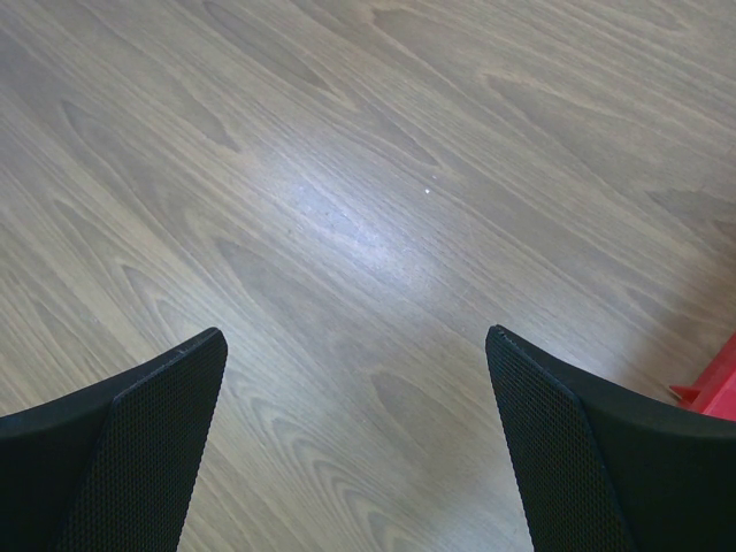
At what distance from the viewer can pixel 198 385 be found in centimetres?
12.6

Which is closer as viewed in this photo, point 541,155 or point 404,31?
point 541,155

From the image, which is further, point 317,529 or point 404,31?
point 404,31

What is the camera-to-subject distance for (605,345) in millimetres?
270

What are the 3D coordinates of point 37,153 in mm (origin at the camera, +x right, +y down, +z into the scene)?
(-300, -112, 401)

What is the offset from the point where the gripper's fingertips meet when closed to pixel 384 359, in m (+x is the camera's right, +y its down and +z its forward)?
(0.015, 0.034, 0.149)

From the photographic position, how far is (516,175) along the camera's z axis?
0.302m

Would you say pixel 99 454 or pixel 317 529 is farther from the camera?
pixel 317 529

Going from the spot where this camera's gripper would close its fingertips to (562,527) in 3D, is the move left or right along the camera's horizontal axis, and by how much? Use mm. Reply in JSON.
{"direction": "right", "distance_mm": 46}

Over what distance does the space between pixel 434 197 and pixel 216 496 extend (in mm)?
254

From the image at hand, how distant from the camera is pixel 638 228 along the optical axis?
0.913 feet

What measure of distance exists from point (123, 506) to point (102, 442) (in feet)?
0.055

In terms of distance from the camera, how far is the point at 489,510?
0.268 meters

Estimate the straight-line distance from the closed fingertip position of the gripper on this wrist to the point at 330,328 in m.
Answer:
0.164

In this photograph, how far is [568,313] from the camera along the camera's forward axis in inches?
10.97

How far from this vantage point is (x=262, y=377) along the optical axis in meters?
0.315

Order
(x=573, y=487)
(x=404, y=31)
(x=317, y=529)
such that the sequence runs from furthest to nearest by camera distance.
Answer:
1. (x=404, y=31)
2. (x=317, y=529)
3. (x=573, y=487)

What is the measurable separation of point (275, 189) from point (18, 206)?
24.5cm

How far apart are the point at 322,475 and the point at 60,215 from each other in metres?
0.310

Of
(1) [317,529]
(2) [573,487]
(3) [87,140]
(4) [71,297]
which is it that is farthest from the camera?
(3) [87,140]

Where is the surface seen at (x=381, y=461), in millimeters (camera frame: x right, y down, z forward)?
(6, 117, 287)

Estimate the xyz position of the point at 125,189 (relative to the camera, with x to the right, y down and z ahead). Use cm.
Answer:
(-20.3, -7.4, 37.1)

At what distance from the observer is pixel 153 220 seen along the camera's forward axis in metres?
0.359

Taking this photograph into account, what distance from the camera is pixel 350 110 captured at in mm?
338

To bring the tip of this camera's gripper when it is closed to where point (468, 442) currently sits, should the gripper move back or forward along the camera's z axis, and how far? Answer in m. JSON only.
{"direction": "forward", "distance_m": 0.129}

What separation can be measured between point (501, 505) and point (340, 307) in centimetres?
15.8
